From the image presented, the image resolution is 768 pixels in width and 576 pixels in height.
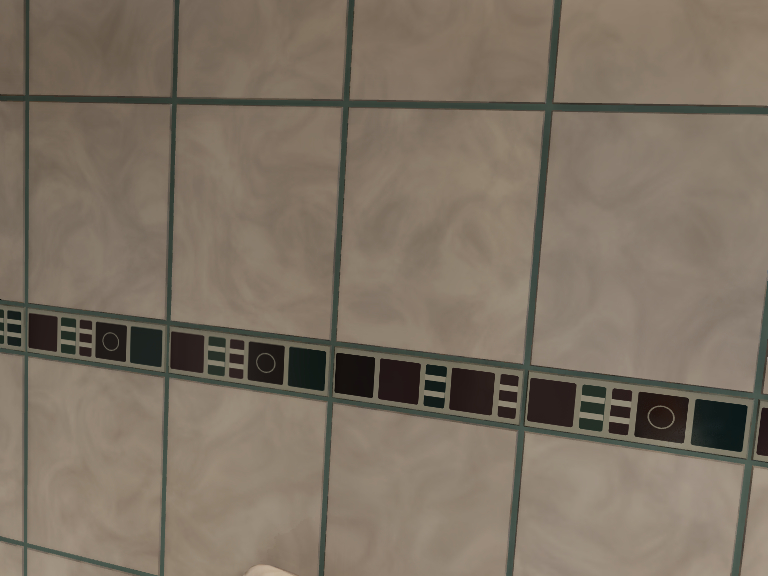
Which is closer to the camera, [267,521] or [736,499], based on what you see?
[736,499]

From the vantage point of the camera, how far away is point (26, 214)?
34.48 inches

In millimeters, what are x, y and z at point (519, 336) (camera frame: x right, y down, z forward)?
(132, 47, 702)

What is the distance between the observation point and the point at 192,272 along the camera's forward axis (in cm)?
80.9

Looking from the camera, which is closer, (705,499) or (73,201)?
(705,499)

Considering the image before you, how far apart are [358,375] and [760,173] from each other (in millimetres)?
423

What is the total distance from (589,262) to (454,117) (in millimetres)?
191

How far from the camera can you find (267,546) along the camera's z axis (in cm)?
81.1

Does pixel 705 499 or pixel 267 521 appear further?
pixel 267 521

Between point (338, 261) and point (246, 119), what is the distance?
18.3cm

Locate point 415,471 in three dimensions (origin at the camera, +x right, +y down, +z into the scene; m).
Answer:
(0.033, 0.191, 0.748)

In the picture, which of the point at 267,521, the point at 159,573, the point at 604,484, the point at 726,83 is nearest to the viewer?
the point at 726,83

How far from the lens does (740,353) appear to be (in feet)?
2.11

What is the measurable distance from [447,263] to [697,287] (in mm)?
231

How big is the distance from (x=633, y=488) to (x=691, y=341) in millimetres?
150

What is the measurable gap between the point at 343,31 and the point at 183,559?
2.042ft

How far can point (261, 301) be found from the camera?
78.6cm

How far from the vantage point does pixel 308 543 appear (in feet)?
2.61

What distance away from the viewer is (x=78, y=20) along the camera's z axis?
0.83m

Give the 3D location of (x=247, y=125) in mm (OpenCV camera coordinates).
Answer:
(-146, -174, 772)

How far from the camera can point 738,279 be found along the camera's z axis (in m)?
0.64

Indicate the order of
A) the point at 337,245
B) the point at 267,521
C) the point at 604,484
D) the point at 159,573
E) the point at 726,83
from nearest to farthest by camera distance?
the point at 726,83, the point at 604,484, the point at 337,245, the point at 267,521, the point at 159,573

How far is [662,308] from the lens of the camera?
0.66m
